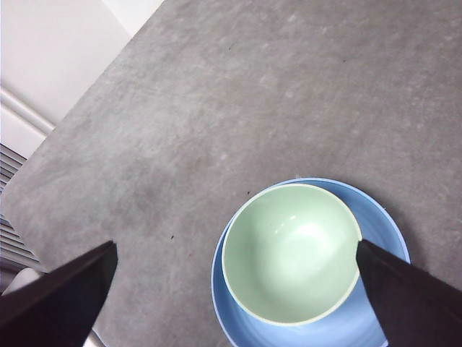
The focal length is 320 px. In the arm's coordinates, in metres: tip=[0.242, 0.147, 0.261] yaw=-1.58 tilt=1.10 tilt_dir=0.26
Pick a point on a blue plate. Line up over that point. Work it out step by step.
Blue plate: at (351, 325)
Where the gripper would land: below the image
Error right in the image ≈ 0.001 m
Error up in the image ≈ 0.023 m
Image right, in the arm's axes = (cos(yaw), sin(yaw)) = (cos(-1.58), sin(-1.58)) = (-0.009, -1.000)
Image up, in the arm's axes = (-sin(yaw), cos(yaw)) = (1.000, -0.009)
Move = error right × image right + error up × image up = 0.001 × (-0.009, -1.000) + 0.023 × (1.000, -0.009) = (0.023, -0.001) m
Goal = tip + move = (0.242, 0.147) + (0.023, -0.001) = (0.265, 0.146) m
Length of the move = √(0.023² + (-0.001)²) = 0.023 m
Already lined up (within 0.02 m)? 0.023 ≥ 0.02, so no
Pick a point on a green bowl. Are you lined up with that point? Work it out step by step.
Green bowl: at (291, 270)
Where the gripper would land: below the image
Error right in the image ≈ -0.050 m
Error up in the image ≈ 0.082 m
Image right, in the arm's axes = (cos(yaw), sin(yaw)) = (cos(-1.58), sin(-1.58)) = (-0.009, -1.000)
Image up, in the arm's axes = (-sin(yaw), cos(yaw)) = (1.000, -0.009)
Move = error right × image right + error up × image up = -0.050 × (-0.009, -1.000) + 0.082 × (1.000, -0.009) = (0.082, 0.049) m
Goal = tip + move = (0.242, 0.147) + (0.082, 0.049) = (0.324, 0.196) m
Length of the move = √(0.082² + 0.049²) = 0.096 m
Lined up (within 0.02 m)? 0.096 ≥ 0.02, so no
